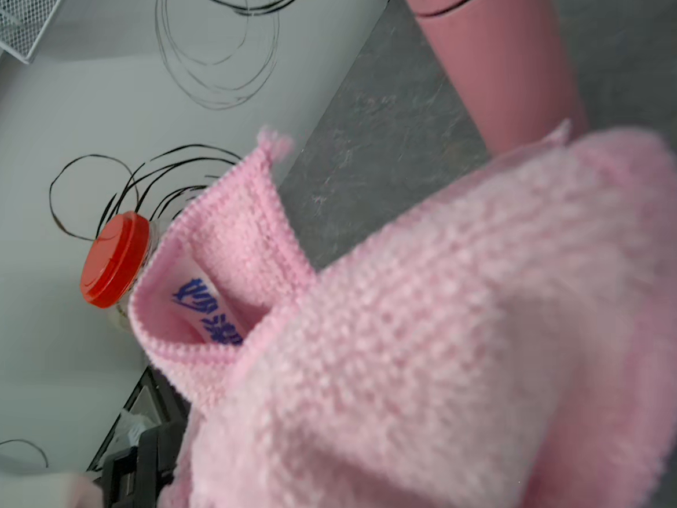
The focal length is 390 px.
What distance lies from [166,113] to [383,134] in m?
0.32

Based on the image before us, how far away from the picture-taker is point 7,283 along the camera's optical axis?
0.48 metres

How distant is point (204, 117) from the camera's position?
23.22 inches

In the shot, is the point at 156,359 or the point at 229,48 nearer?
the point at 156,359

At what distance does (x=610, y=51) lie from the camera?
0.38 m

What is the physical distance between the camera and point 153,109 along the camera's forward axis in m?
0.54

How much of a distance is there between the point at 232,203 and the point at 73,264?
59.5 cm

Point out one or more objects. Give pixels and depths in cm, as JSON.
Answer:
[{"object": "cloth", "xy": [435, 377], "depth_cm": 4.3}]

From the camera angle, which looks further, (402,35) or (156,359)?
(402,35)

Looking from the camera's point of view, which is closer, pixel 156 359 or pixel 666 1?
pixel 156 359

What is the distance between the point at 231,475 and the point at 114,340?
66.5 cm

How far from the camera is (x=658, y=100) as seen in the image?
1.106 feet

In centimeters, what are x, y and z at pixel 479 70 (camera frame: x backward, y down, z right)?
(-25.5, -10.3, 8.4)

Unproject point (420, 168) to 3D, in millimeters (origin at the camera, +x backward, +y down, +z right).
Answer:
(-458, -88, 88)

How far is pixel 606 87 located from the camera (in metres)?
0.37

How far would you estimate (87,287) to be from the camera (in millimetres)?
394

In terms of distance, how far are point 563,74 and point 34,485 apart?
1.061 feet

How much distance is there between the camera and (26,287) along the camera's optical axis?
1.636 ft
